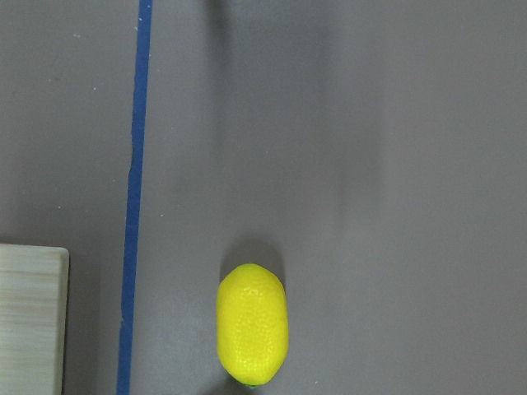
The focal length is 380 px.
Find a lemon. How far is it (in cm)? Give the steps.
Location: (251, 304)
Opposite edges: (217, 324), (287, 324)
Span in the image = 287 - 217 = 70 px
True span: about 4.9 cm
Depth = focal length * true span / span in the image = 380 * 4.9 / 70 = 26.6 cm
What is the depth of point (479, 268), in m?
0.31
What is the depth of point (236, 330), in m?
0.26
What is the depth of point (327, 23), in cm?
30.2
